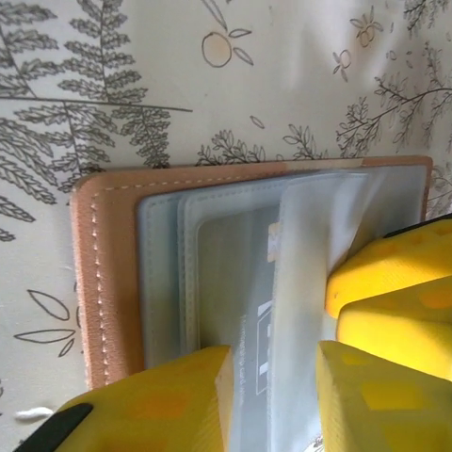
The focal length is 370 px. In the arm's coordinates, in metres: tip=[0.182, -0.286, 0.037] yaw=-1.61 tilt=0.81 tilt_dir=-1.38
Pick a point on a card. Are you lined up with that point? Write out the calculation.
Card: at (241, 301)
Where the gripper would land, going straight down: (232, 335)
Offset right in the image: about 0.005 m
Offset up in the image: about 0.009 m
Image right, in the arm's axes = (cos(yaw), sin(yaw)) = (cos(-1.61), sin(-1.61)) = (-0.039, -0.999)
Image up, in the arm's axes = (-sin(yaw), cos(yaw)) = (0.999, -0.039)
Move = offset right * image right + offset up * image up = 0.005 * (-0.039, -0.999) + 0.009 * (0.999, -0.039) = (0.009, -0.005) m
New position = tip + move = (0.182, -0.286) + (0.009, -0.005) = (0.191, -0.291) m
Length of the move = sqrt(0.009^2 + (-0.005)^2) = 0.010 m
Lined up (within 0.02 m)? 0.010 < 0.02, so yes
